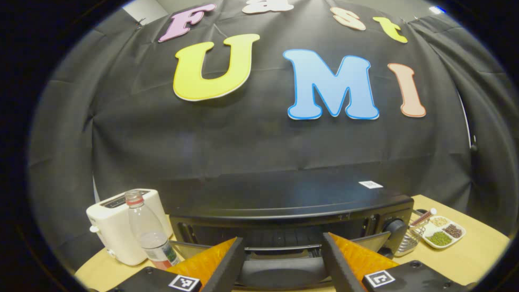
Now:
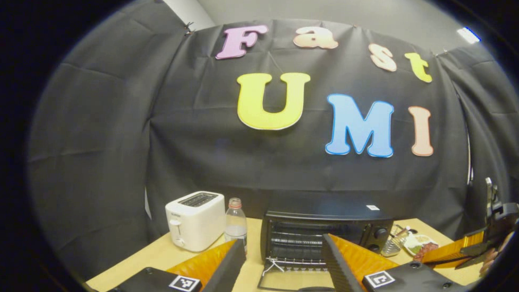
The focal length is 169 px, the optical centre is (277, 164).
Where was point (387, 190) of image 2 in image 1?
[380, 161]
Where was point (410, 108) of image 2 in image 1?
[390, 65]
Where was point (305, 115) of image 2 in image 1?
[256, 77]
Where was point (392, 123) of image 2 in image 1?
[371, 79]
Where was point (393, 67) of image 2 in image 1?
[362, 27]
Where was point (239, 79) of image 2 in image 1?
[177, 53]
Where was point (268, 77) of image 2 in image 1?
[210, 44]
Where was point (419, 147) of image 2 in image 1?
[408, 107]
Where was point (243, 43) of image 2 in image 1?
[188, 22]
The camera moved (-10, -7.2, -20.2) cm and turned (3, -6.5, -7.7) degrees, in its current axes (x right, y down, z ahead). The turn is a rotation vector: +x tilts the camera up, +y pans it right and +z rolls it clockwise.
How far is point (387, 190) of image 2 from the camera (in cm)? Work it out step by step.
Same point in image 1: (380, 161)
Lens distortion: too large to triangulate
Estimated depth ≈ 73.5 cm
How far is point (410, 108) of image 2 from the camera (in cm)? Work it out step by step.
Same point in image 1: (390, 65)
Lens distortion: too large to triangulate
Estimated depth ≈ 69.1 cm
